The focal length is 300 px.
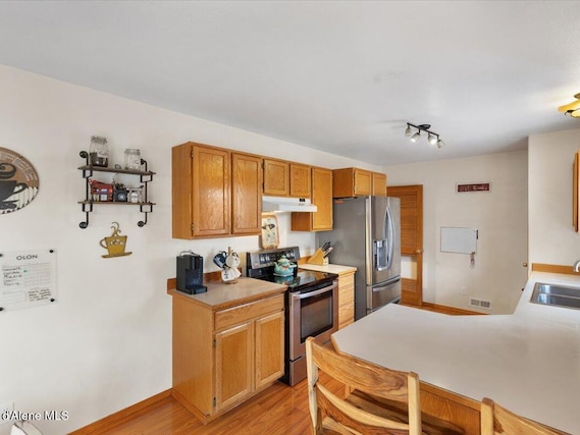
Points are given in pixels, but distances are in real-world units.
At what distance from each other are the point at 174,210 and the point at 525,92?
282cm

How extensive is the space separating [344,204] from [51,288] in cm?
301

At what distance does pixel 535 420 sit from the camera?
912 millimetres

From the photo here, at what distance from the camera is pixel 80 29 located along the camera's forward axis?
56.6 inches

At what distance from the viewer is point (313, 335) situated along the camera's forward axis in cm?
293

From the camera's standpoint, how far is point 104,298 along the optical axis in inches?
85.7

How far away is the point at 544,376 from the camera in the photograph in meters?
1.16

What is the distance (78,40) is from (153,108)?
91 centimetres

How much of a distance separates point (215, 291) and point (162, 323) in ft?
1.71

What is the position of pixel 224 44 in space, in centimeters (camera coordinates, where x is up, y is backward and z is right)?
(90, -156, -34)

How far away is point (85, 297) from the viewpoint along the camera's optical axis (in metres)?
2.09

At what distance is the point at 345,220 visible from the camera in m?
3.83

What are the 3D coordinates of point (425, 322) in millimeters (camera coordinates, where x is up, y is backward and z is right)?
(-602, -1723, 778)

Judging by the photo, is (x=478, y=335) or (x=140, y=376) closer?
(x=478, y=335)

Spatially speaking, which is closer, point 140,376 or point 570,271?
point 140,376

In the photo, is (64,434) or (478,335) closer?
(478,335)

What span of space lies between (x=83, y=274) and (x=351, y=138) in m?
2.85

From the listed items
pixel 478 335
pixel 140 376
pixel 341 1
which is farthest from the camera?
pixel 140 376

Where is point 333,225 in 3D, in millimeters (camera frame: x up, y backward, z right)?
(-108, -3940, 576)

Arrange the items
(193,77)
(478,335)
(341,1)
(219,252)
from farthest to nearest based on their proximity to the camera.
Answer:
1. (219,252)
2. (193,77)
3. (478,335)
4. (341,1)

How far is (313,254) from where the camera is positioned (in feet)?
13.1

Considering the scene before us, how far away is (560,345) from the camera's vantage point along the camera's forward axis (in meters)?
1.43

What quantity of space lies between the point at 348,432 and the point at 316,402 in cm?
15
